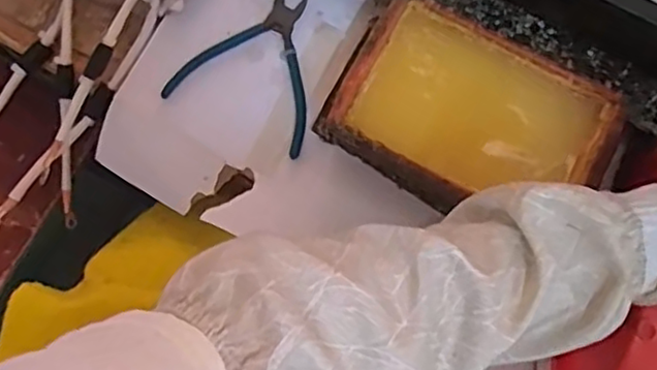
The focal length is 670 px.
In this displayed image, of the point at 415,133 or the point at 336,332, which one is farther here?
the point at 415,133

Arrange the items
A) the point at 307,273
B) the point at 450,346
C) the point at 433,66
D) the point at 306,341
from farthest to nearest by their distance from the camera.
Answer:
the point at 433,66, the point at 450,346, the point at 307,273, the point at 306,341

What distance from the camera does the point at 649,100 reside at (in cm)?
57.7

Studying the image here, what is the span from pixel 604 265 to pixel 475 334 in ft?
0.27

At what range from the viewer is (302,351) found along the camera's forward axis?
0.995 ft

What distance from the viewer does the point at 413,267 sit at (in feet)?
1.16

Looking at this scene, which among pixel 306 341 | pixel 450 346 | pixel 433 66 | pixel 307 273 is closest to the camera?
pixel 306 341

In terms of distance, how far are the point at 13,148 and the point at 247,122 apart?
0.26 m

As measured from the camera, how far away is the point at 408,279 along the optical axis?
1.154 ft

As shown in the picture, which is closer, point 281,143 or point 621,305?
point 621,305

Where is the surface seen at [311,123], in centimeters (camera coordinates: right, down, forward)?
(-1.4, -5.2, 56.5)

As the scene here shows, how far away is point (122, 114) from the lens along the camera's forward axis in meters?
0.57

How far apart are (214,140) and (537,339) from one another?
306mm

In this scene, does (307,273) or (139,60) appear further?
(139,60)

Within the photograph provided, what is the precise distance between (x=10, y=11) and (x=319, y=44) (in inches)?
11.69

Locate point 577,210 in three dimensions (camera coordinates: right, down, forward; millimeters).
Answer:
(136, 13, 370)

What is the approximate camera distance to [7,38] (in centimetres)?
61.6

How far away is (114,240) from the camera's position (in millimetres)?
604

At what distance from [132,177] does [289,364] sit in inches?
12.25

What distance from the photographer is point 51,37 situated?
1.962 ft

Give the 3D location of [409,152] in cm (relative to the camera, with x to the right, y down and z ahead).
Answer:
(6.6, -2.7, 54.7)

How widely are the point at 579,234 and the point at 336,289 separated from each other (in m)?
0.14

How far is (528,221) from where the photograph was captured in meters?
0.36
